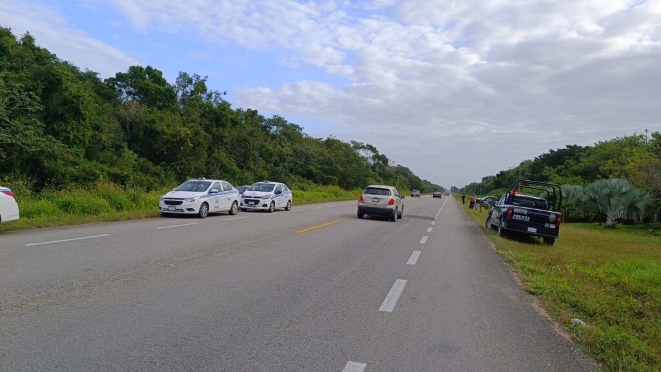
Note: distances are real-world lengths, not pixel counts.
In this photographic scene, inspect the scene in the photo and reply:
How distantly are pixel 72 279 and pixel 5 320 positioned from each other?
5.93ft

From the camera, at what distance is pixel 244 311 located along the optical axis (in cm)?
513

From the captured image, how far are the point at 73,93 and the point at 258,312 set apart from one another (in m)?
28.8

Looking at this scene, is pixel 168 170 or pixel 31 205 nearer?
pixel 31 205

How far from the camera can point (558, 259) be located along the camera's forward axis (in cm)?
1033

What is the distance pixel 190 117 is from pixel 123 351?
39.2 m

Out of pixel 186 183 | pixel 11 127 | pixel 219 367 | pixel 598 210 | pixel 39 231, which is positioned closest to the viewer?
pixel 219 367

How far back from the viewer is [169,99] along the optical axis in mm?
45250

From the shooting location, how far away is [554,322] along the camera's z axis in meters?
5.54

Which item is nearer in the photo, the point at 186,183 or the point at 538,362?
the point at 538,362

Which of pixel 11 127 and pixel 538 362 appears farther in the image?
pixel 11 127

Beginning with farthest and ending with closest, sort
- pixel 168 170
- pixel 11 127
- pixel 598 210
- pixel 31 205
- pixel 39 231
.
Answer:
1. pixel 168 170
2. pixel 598 210
3. pixel 11 127
4. pixel 31 205
5. pixel 39 231

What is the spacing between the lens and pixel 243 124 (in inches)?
1901

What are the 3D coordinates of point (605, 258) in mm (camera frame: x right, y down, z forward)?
(7511, 1964, 11516)

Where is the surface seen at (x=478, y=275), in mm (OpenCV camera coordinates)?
(2929, 1767, 8344)

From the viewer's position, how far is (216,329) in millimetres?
4484

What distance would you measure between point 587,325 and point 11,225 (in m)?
13.7

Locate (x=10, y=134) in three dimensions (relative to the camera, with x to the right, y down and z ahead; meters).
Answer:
(-16.30, -2.61, 21.47)

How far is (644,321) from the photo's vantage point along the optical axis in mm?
5680

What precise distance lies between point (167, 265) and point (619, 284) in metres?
8.30

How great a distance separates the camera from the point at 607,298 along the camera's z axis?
676cm

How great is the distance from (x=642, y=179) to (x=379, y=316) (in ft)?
89.5

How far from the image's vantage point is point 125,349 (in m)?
3.86
